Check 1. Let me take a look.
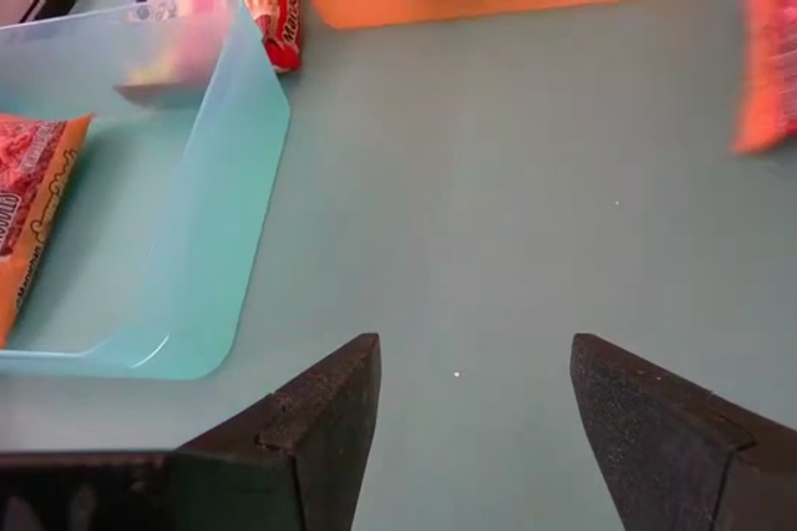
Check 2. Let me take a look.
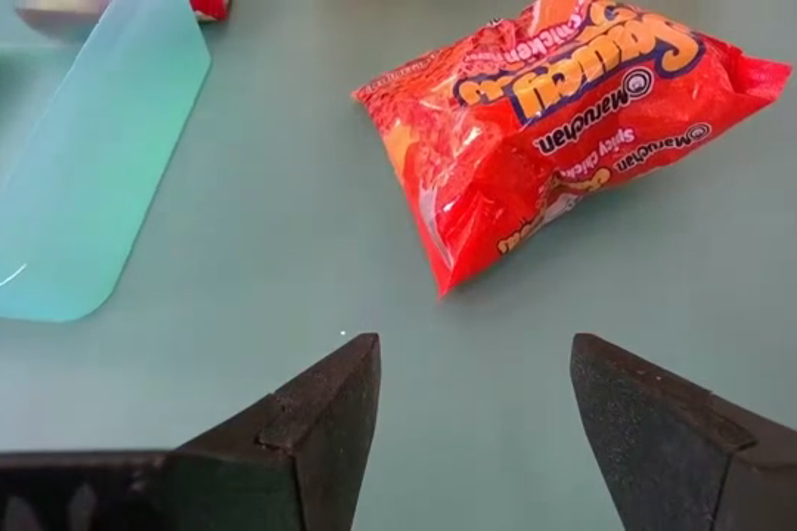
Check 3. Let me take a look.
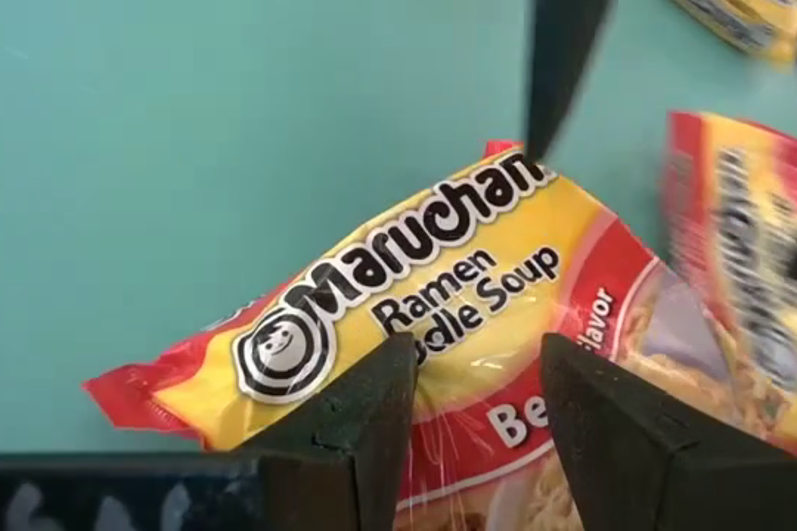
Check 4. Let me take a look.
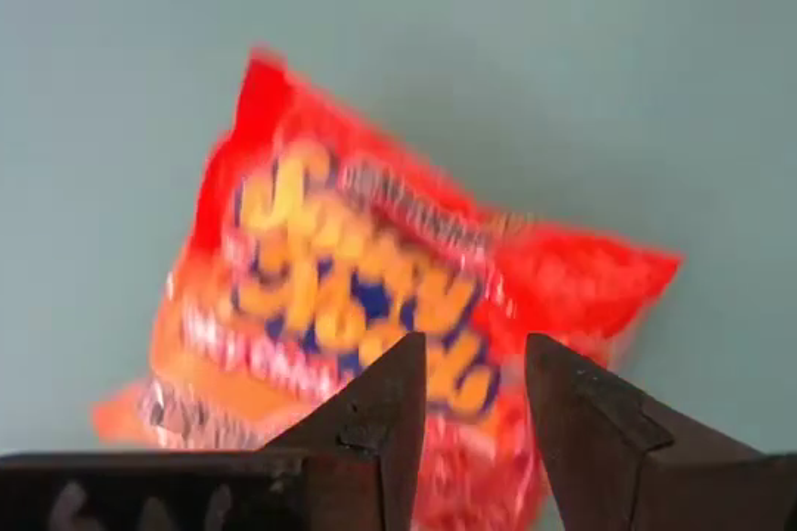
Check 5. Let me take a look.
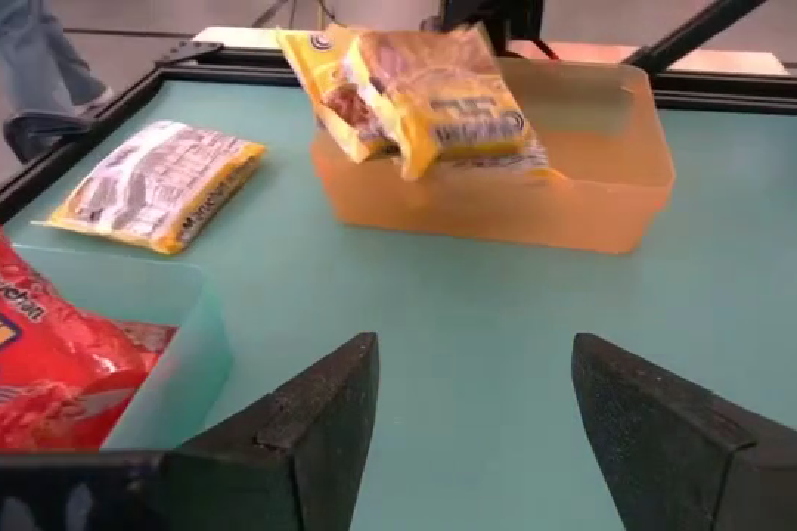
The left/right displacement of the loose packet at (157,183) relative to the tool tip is 9.1 inches to the left.
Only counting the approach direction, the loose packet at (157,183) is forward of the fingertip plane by 11.1 inches.
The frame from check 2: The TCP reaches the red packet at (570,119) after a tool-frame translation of 1.4 inches to the right, 1.9 inches up and 2.9 inches forward.
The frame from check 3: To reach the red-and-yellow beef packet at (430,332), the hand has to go left.
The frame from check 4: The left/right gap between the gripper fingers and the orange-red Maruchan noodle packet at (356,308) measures 1.1 inches to the left.
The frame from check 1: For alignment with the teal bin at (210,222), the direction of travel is left.
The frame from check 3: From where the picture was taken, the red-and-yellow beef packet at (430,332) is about 4.3 inches away.
